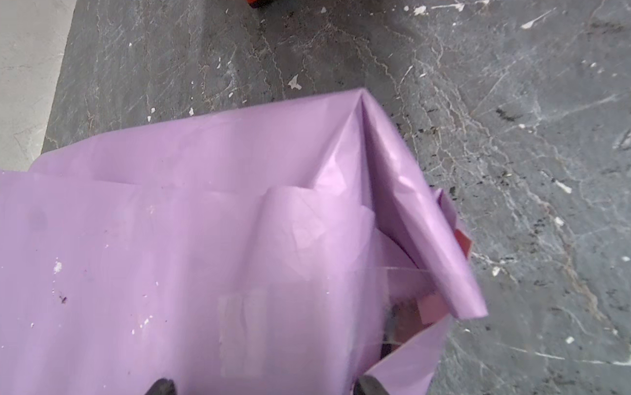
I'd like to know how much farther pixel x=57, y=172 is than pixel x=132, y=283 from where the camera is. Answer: 4.4 centimetres
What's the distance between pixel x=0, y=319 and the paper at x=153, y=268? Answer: 11.3 centimetres
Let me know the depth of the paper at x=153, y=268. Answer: 10.6 centimetres
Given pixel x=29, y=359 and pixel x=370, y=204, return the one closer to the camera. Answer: pixel x=370, y=204
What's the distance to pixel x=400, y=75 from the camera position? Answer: 17.4 centimetres
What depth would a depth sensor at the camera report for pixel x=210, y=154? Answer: 10.9 centimetres
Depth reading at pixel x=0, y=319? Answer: 14.0 centimetres
